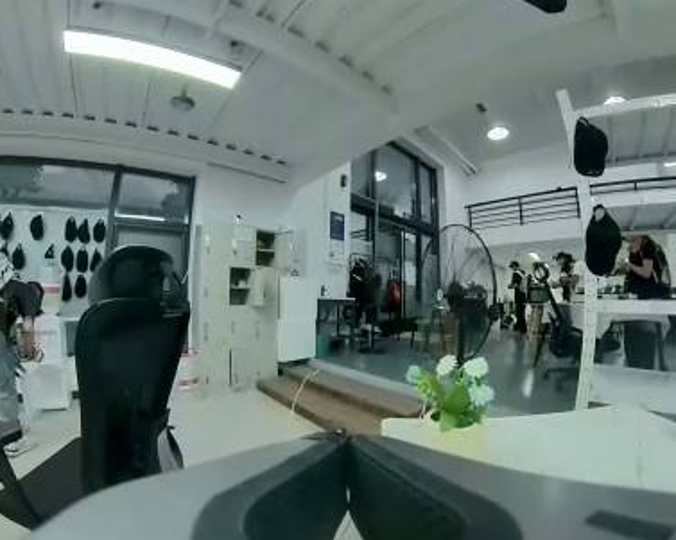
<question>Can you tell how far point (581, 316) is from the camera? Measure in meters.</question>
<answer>Maybe 1.861 meters.</answer>
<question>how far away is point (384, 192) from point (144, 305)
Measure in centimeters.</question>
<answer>The distance is about 547.7 centimeters.</answer>
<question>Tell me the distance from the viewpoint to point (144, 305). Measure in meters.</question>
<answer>About 0.547 meters.</answer>
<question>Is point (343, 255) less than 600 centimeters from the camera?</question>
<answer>yes</answer>
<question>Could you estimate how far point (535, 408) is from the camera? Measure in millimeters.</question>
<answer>Roughly 1408 millimeters.</answer>
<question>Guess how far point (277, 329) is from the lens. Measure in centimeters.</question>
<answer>303.2 centimeters from the camera.</answer>
